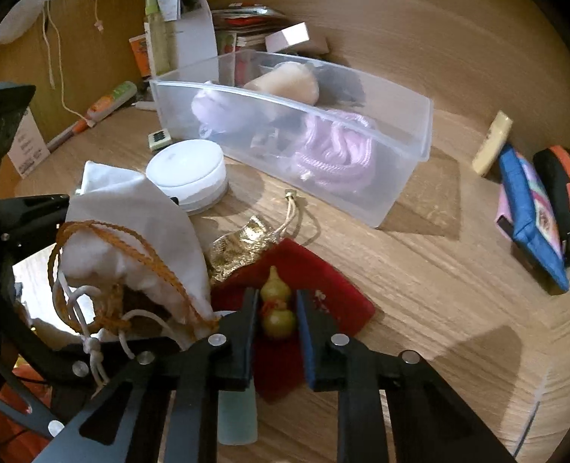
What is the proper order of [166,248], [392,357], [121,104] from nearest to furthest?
[392,357] < [166,248] < [121,104]

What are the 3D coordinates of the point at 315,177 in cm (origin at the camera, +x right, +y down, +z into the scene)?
(2.3, -4.0, 16.9)

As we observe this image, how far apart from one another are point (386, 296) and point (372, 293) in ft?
0.033

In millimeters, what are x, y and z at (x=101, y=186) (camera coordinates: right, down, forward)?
(-102, -26, 99)

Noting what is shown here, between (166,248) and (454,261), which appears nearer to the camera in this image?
(166,248)

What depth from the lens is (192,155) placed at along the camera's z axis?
6.54 inches

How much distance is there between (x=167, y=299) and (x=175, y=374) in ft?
0.142

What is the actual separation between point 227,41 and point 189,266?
1.106ft

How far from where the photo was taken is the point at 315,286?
0.132 meters

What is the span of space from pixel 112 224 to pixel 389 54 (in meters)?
0.383

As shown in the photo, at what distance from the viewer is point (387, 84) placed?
203 millimetres

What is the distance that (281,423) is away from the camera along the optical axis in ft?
0.294

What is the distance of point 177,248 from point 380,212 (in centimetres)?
13.4

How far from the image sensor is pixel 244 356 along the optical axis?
7.0cm

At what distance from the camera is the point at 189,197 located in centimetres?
15.5

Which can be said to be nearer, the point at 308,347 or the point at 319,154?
the point at 308,347

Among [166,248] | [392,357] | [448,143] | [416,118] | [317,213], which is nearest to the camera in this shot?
[392,357]

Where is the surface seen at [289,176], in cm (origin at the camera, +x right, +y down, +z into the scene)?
(0.3, -4.4, 18.4)

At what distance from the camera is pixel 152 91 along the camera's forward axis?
0.604ft

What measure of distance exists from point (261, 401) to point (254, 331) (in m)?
0.049

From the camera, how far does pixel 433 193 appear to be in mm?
202

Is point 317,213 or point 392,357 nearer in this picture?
point 392,357

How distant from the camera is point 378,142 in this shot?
0.117 m
